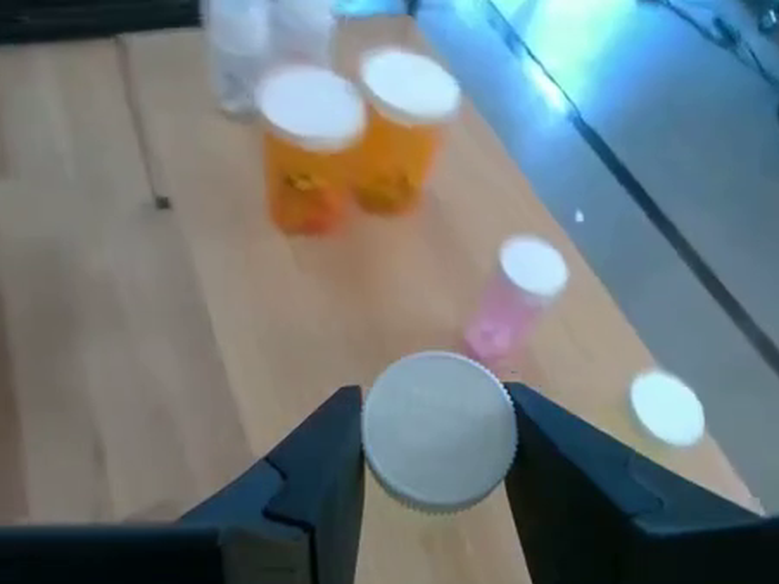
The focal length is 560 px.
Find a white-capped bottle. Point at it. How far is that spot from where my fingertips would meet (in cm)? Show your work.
Where the fingertips would meet: at (439, 409), depth ≈ 10.9 cm
White-capped bottle: at (441, 429), depth ≈ 9.0 cm
Ahead = object depth − fingertip depth = 9.0 − 10.9 = -1.9 cm
Right of the fingertips ≈ -0.2 cm
Down from the fingertips ≈ 0.0 cm
Straight-line distance = √(ahead² + right² + down²) = √((-1.9)² + (-0.2)² + 0.0²) = 1.9 cm
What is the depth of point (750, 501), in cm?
24.4
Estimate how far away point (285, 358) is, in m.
0.240
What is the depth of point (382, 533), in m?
0.209
